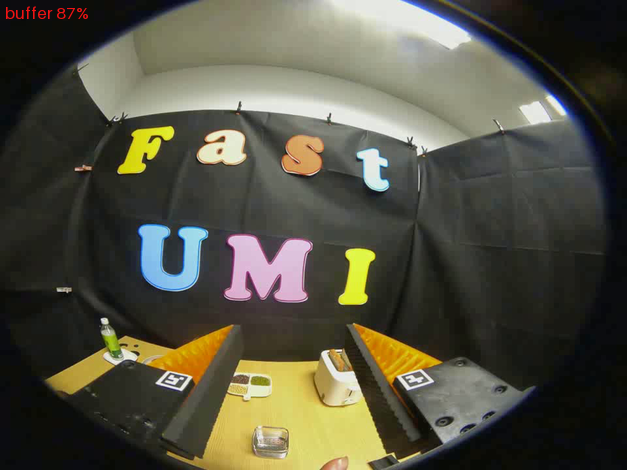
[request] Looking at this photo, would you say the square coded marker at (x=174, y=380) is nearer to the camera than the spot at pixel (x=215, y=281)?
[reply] yes
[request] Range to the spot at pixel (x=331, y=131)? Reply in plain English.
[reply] By my estimate, the spot at pixel (x=331, y=131) is 95.2 cm from the camera.
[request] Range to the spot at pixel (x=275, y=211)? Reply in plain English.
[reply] From the lens, the spot at pixel (x=275, y=211) is about 85.6 cm away.
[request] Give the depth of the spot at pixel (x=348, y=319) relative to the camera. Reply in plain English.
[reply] The z-distance from the camera to the spot at pixel (x=348, y=319) is 90.8 cm.
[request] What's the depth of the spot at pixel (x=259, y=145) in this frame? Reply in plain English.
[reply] By my estimate, the spot at pixel (x=259, y=145) is 85.5 cm from the camera.
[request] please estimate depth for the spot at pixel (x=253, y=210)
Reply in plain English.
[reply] The estimated depth of the spot at pixel (x=253, y=210) from the camera is 83.4 cm.
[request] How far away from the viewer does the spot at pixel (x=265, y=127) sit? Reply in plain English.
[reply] The z-distance from the camera to the spot at pixel (x=265, y=127) is 86.9 cm.
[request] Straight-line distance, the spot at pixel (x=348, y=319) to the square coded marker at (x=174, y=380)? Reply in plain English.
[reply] A straight line from the spot at pixel (x=348, y=319) to the square coded marker at (x=174, y=380) would be 96.1 cm long.
